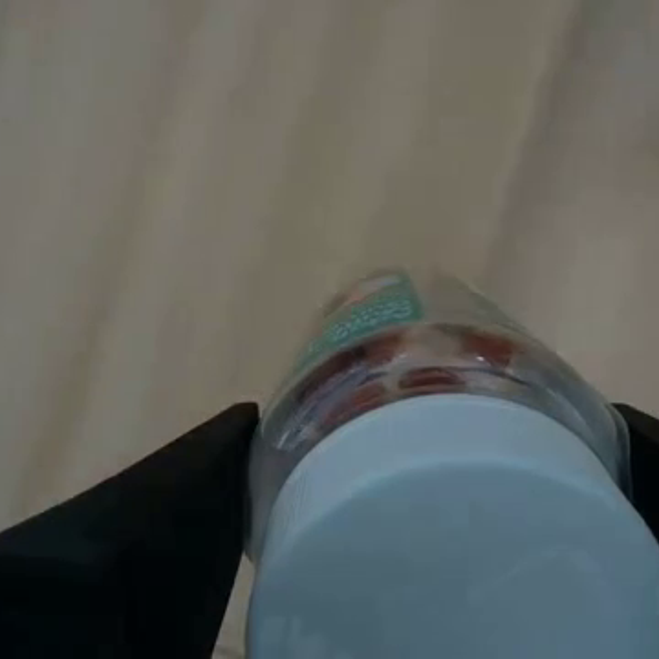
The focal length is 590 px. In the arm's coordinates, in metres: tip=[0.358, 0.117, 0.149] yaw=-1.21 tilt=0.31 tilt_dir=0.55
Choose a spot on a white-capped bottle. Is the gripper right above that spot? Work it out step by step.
White-capped bottle: at (454, 478)
Where the gripper would land: (439, 438)
Error right in the image ≈ 0.000 m
Error up in the image ≈ 0.006 m (measured parallel to the ground, though from here the point appears below the landing spot)
Image right, in the arm's axes = (cos(yaw), sin(yaw)) = (cos(-1.21), sin(-1.21)) = (0.353, -0.936)
Image up, in the arm's axes = (-sin(yaw), cos(yaw)) = (0.936, 0.353)
Move = error right · image right + error up · image up = 0.000 · (0.353, -0.936) + 0.006 · (0.936, 0.353) = (0.006, 0.002) m
New position = tip + move = (0.358, 0.117) + (0.006, 0.002) = (0.364, 0.119) m
Length of the move = √(0.006² + 0.002²) = 0.006 m
Lined up (within 0.02 m)? 0.006 < 0.02, so yes
